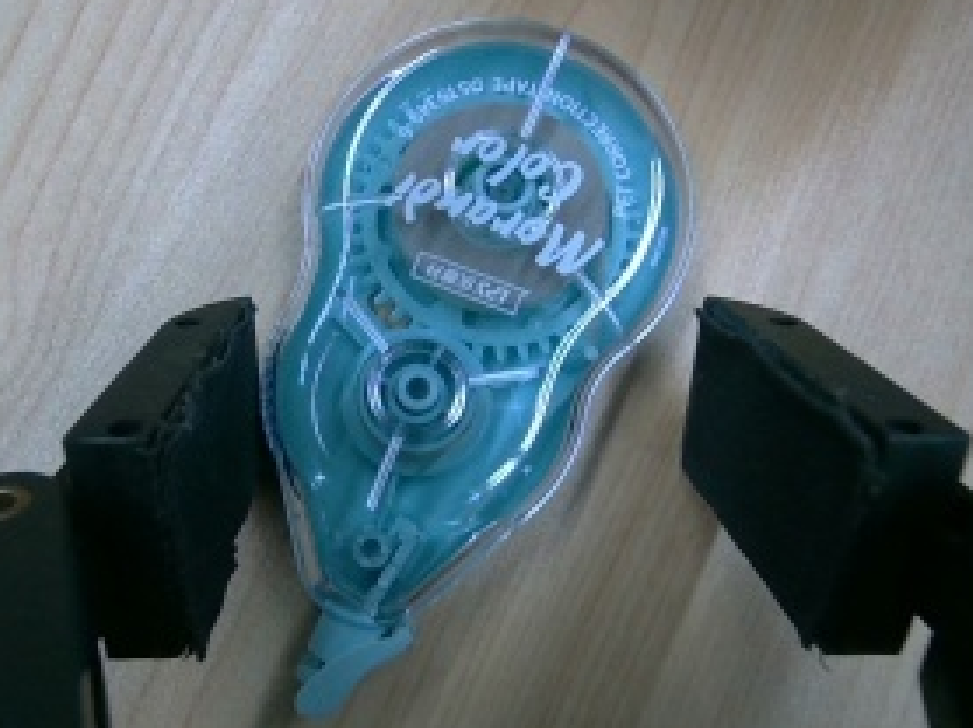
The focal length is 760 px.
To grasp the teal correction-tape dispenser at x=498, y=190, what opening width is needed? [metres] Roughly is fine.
0.04 m
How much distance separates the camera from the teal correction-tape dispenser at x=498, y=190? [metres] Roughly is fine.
0.09 m
